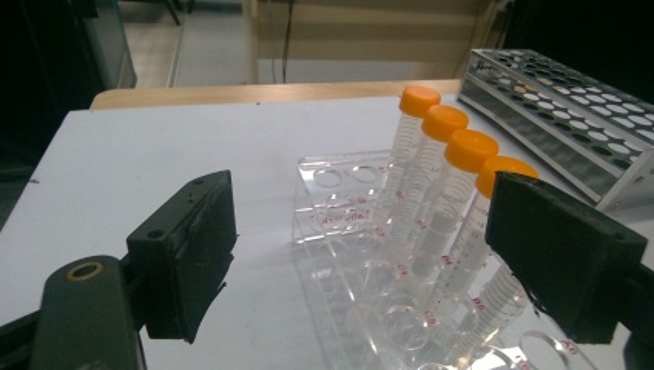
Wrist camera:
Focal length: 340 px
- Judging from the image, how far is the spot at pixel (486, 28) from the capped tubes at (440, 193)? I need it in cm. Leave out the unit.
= 180.0
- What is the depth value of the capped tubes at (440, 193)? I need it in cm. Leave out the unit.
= 16.1
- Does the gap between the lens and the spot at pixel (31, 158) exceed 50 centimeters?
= Yes.
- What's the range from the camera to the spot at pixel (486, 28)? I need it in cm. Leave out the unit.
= 161.9
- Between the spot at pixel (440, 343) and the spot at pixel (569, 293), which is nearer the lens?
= spot at pixel (569, 293)
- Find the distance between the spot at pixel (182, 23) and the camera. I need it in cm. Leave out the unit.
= 306.3
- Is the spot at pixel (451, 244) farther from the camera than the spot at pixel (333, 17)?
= No.
